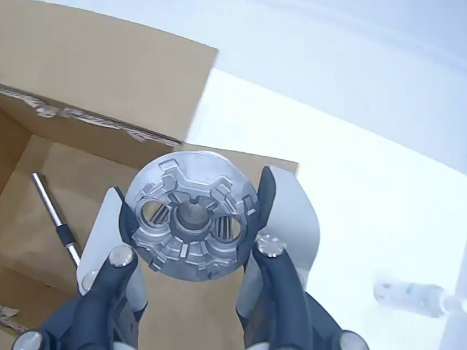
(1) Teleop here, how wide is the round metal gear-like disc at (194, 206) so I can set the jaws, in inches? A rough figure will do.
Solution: About 2 in.
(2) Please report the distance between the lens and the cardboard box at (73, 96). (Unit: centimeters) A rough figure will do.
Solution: Somewhere near 30 cm.
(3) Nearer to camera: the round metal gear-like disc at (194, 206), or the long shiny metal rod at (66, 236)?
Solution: The round metal gear-like disc, I think.
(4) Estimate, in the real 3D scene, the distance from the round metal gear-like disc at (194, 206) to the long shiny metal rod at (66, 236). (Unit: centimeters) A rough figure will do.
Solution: Roughly 36 cm.
